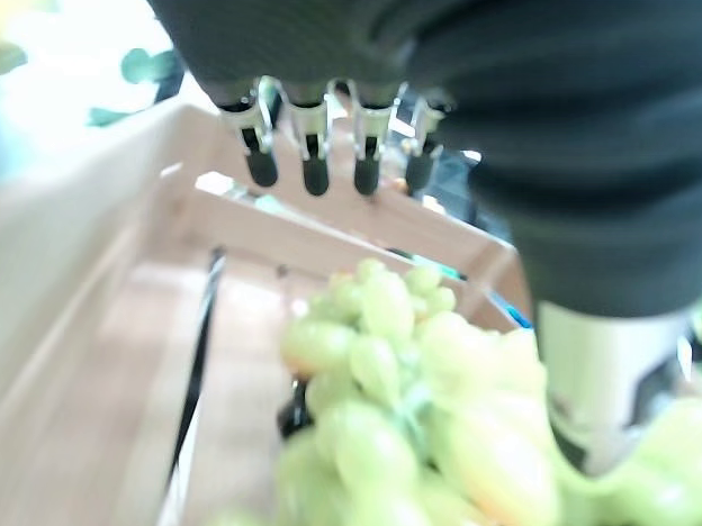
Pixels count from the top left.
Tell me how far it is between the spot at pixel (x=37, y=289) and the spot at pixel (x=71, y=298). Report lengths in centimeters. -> 2.5 cm
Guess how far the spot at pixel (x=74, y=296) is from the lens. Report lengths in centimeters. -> 13.8 cm
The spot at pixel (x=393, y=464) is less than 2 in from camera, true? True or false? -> False
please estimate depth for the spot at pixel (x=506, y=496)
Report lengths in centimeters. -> 8.7 cm
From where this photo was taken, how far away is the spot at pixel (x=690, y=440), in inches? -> 4.2 in
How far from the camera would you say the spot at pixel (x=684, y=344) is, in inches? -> 3.0 in
